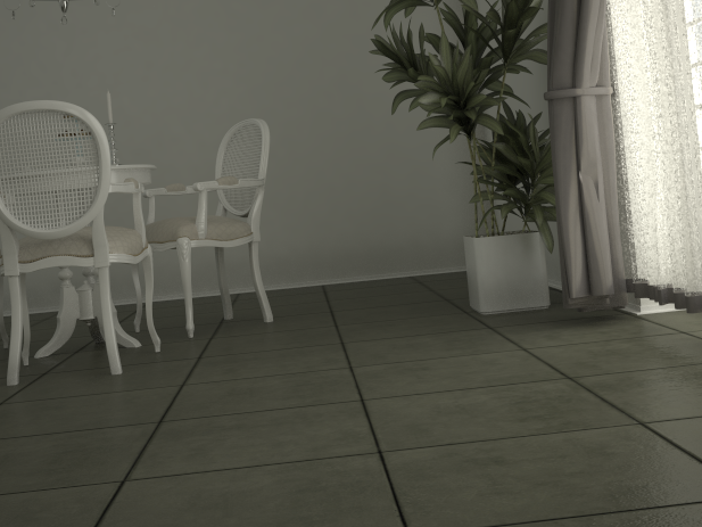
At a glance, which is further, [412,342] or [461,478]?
[412,342]

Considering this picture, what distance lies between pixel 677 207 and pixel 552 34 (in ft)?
3.09

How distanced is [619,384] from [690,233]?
0.78 m

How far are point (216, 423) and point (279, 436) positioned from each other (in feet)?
0.96

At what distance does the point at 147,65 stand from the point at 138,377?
371 centimetres

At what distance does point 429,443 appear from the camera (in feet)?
7.91

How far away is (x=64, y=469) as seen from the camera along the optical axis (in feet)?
8.22

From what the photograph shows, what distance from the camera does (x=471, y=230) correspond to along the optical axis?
718 cm

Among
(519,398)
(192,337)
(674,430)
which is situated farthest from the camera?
(192,337)

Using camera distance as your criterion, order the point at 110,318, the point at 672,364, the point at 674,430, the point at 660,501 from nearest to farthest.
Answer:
the point at 660,501, the point at 674,430, the point at 672,364, the point at 110,318

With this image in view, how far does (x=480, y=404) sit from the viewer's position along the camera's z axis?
277cm

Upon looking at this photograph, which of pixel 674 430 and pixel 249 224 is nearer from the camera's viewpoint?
pixel 674 430

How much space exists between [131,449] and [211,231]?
2332 millimetres

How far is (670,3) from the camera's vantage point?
10.9 ft

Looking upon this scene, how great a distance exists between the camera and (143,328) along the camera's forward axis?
17.8ft

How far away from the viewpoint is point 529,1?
4365 millimetres

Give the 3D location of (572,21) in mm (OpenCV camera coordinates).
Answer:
(853, -928, 3775)

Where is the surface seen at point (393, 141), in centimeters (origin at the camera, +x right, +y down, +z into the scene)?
(30, -87, 711)

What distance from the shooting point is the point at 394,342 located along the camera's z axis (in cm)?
408

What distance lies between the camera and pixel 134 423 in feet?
9.72

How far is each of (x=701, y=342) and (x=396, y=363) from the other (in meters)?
1.03

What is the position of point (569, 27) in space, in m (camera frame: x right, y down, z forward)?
(0.84, -0.91, 3.79)

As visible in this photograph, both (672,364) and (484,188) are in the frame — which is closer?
(672,364)
